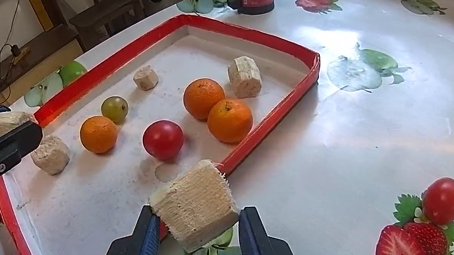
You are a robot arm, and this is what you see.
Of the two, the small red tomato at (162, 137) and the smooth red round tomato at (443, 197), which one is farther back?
The small red tomato is further away.
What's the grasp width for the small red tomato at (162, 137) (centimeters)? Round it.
3 centimeters, roughly.
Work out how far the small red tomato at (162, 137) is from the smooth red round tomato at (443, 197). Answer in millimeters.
212 millimeters or so.
